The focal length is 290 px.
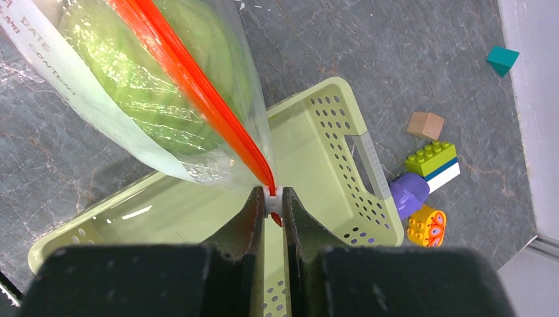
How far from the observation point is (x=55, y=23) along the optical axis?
0.344 feet

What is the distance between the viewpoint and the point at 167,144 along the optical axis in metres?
0.129

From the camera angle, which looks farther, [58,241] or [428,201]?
[428,201]

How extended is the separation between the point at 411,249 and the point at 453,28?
0.478 meters

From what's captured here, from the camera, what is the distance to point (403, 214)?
0.373 m

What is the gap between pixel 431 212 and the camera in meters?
0.411

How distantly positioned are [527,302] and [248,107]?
649 millimetres

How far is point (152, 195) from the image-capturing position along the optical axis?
301 millimetres

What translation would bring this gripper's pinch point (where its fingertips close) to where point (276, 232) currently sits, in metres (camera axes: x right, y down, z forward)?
(0.000, 0.074, 0.209)

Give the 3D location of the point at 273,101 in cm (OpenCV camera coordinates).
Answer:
(-0.6, -6.7, 33.0)

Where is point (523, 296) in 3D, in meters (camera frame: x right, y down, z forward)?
(0.446, 0.249, 0.514)

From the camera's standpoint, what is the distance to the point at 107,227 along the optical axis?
291 mm

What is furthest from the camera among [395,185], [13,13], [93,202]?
[395,185]

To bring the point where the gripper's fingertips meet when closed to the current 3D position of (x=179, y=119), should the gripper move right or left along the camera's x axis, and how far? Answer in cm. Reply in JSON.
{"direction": "left", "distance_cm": 4.1}

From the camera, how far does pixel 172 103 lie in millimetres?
119

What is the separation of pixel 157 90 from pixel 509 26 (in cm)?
54.7

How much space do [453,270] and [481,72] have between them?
51.8 cm

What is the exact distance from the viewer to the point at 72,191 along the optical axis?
278 mm

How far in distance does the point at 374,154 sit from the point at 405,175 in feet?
0.432

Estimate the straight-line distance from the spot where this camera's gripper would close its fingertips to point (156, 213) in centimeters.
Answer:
20.7

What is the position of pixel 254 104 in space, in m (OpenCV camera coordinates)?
(-0.012, -0.028, 0.147)

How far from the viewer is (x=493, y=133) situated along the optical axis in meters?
0.467

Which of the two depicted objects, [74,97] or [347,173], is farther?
[347,173]

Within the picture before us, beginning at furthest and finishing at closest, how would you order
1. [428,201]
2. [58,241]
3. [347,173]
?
[428,201] > [347,173] > [58,241]

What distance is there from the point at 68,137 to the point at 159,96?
0.706ft

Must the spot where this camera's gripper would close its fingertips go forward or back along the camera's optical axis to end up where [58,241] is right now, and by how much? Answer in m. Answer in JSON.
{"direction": "forward", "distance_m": 0.069}
